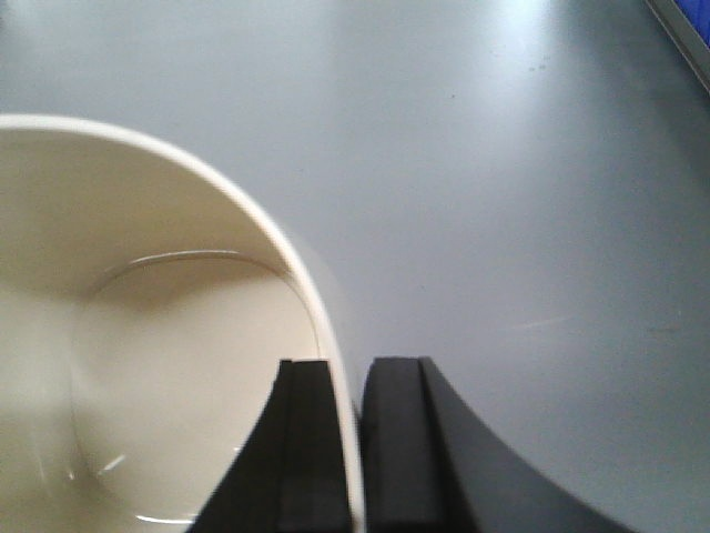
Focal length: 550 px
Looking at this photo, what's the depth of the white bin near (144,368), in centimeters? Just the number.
17.5
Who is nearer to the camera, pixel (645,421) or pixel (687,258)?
pixel (645,421)
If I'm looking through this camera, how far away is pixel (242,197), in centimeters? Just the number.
16.1
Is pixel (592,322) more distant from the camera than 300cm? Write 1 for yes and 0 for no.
0
